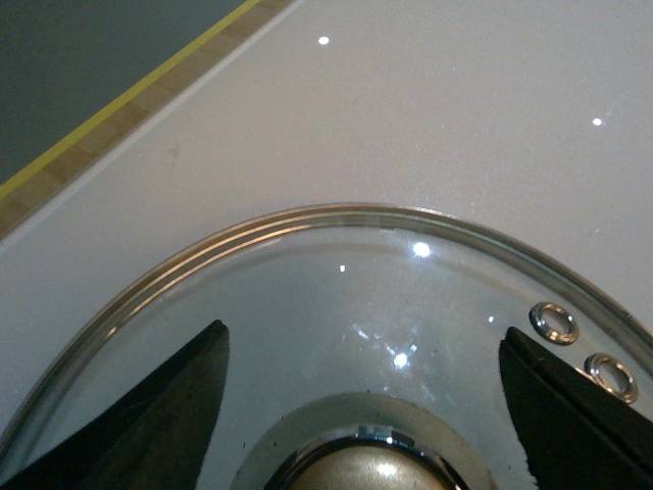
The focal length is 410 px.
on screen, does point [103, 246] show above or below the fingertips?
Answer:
above
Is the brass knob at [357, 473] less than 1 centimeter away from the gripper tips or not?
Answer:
no
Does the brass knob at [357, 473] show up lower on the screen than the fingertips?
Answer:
yes
